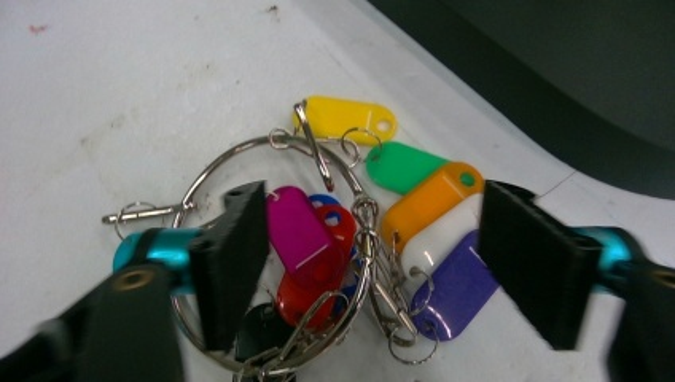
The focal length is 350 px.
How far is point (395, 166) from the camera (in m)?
0.15
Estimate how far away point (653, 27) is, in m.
0.17
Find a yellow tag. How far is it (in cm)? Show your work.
Position in the image: (344, 118)
Opposite edges: (305, 115), (397, 128)
Apparent size = √((397 - 305)² + (128 - 115)²) = 93 px
True size ≈ 4.2 cm
Depth = focal length · true size / apparent size = 350 · 4.2 / 93 = 15.8 cm
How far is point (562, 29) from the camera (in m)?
0.17
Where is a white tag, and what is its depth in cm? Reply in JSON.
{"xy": [436, 231], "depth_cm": 13.1}
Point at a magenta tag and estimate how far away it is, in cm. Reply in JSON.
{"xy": [296, 226], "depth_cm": 13.4}
